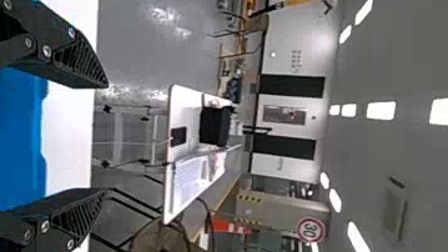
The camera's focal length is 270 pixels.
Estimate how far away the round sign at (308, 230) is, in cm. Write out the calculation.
Actual size ≈ 46.9 cm
Endpoints: (297, 230), (325, 230)
Size in pixels = 325 − 297 = 28 px
Depth = focal length × actual size ÷ size in pixels = 270 × 46.9 ÷ 28 = 452.2 cm
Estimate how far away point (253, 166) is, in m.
9.152
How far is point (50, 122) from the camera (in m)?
0.464
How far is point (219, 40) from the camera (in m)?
4.429
